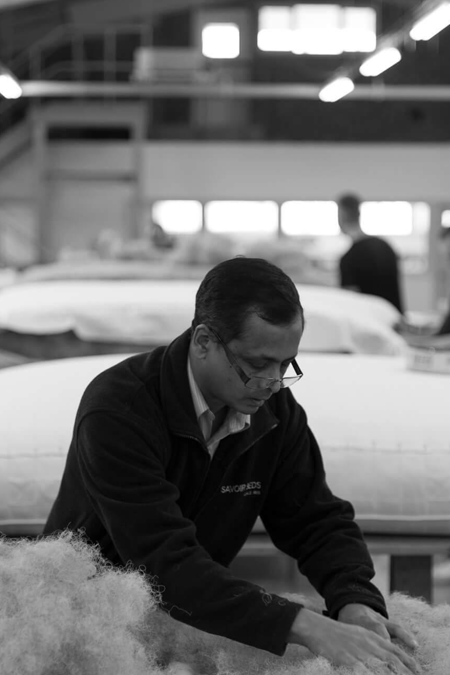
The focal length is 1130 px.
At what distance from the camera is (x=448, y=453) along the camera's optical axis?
2189 millimetres

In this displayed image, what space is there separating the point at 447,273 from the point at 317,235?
65.5 inches

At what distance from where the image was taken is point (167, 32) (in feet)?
46.5

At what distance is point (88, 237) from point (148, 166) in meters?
1.16

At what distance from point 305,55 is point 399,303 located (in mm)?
9013

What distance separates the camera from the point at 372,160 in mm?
13923

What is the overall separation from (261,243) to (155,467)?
3.50 metres

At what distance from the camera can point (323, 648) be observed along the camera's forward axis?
148cm

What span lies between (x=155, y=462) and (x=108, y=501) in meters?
0.09

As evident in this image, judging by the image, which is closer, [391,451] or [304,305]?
[391,451]

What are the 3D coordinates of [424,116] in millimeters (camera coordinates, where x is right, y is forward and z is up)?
(2463, 14064, 2730)

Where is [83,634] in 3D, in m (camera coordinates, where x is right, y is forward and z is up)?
(-0.18, 1.41, -0.37)

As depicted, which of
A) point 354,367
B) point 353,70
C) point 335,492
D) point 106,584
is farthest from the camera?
point 353,70

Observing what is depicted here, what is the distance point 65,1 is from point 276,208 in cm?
355

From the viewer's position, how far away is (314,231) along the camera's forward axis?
46.3 ft

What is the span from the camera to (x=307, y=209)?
46.0 ft

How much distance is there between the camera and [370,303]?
3970 millimetres

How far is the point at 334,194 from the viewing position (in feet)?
46.0

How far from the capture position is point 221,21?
13.8 metres

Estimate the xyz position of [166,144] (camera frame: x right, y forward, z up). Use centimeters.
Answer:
(-71, 1397, 237)

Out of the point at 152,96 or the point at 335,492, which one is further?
the point at 152,96

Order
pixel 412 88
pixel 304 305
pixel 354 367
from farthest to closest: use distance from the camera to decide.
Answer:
1. pixel 412 88
2. pixel 304 305
3. pixel 354 367
